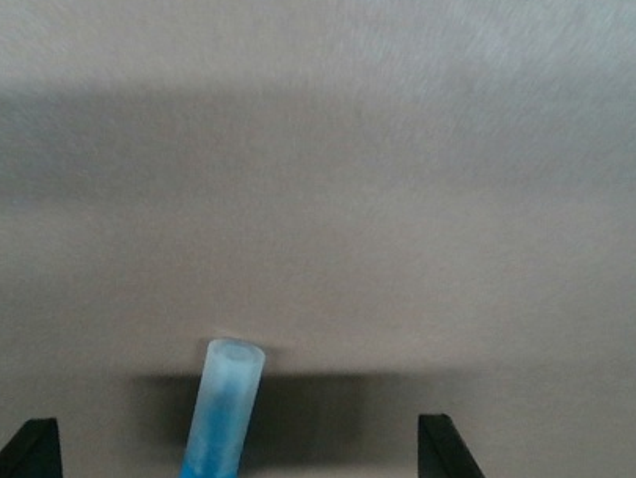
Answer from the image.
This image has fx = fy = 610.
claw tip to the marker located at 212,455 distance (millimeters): 11
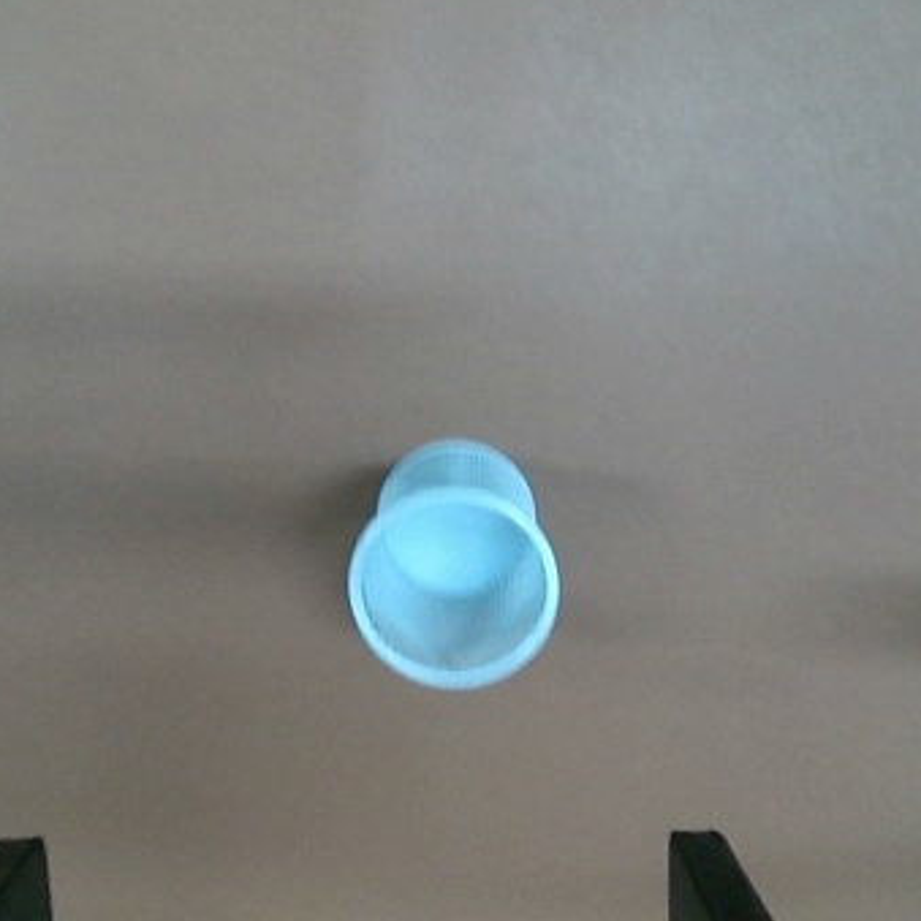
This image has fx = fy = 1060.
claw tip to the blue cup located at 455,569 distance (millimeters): 380
